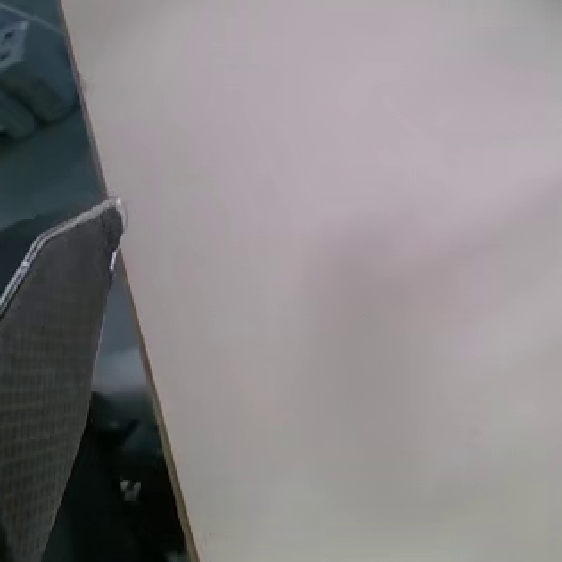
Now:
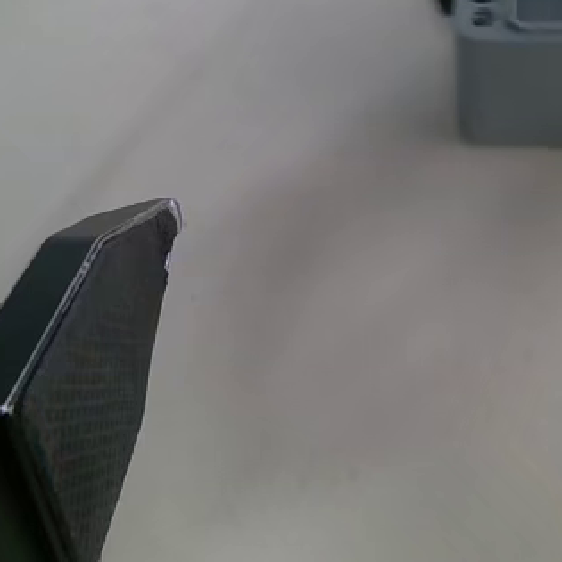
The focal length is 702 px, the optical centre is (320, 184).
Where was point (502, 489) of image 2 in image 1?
out of view
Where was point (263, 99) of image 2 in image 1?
[465, 73]
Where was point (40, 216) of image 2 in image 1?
[249, 170]
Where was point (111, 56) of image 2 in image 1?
[324, 31]
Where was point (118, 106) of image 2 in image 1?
[327, 75]
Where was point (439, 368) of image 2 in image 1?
out of view
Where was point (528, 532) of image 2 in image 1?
out of view
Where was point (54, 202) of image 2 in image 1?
[263, 158]
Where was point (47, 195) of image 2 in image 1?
[257, 151]
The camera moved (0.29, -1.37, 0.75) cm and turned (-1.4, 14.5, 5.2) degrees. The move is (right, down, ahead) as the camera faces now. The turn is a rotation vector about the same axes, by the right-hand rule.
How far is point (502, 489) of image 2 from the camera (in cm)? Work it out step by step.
Same point in image 1: out of view, so can't triangulate
Estimated depth: about 13.5 cm
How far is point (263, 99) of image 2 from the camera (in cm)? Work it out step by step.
Same point in image 1: (465, 73)
Lens distortion: small
With the camera's turn undone = (465, 73) rotated by (1.4, -14.5, -5.2) degrees = (275, 53)
Parallax in y = 53 - 99 = -46 px
Pixels from centre = 53 - 184 = -131 px
Depth = (focal length * move down - pixels from centre * move ahead) / parallax = (702 * (-1.37) - (-131) * 0.75) / (-46) = (-961.74 - (-98.25)) / (-46) = -863.49 / (-46) = 18.8 cm
